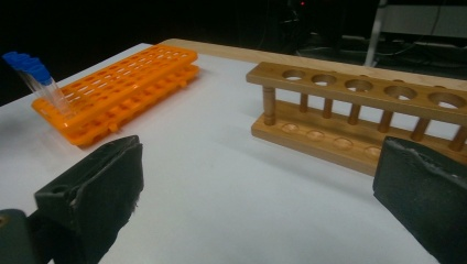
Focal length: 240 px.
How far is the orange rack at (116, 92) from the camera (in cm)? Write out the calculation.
Real size ≈ 22.9 cm
Opposite edges: (54, 126), (195, 60)
Apparent size = √((195 − 54)² + (126 − 60)²) = 156 px
Distance = focal length × real size / apparent size = 240 × 22.9 / 156 = 35.2 cm
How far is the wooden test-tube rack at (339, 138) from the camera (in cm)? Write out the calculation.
Real size ≈ 9.1 cm
Opposite edges: (350, 167), (362, 76)
Apparent size = √((362 − 350)² + (167 − 76)²) = 92 px
Distance = focal length × real size / apparent size = 240 × 9.1 / 92 = 23.7 cm
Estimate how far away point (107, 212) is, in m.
0.067
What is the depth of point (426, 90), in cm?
18.6
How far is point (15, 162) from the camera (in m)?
0.328
